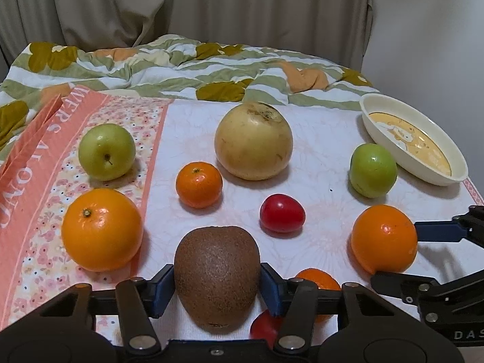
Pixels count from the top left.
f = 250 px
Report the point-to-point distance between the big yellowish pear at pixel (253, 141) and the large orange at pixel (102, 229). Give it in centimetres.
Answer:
About 12.8 cm apart.
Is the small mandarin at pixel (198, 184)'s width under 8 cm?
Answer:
Yes.
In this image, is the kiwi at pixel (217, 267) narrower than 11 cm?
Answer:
Yes.
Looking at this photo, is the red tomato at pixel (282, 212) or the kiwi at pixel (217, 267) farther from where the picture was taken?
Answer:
the red tomato
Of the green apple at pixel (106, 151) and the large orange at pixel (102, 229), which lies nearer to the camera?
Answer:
Going with the large orange.
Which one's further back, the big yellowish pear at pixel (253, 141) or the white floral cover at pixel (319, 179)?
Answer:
I think the white floral cover.
